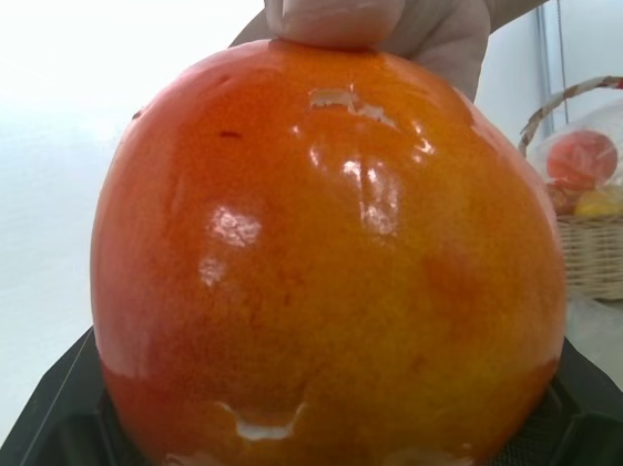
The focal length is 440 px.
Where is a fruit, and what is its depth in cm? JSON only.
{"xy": [324, 280], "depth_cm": 5.2}
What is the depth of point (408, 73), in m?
0.061
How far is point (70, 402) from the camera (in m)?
0.062
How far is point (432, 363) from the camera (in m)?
0.053
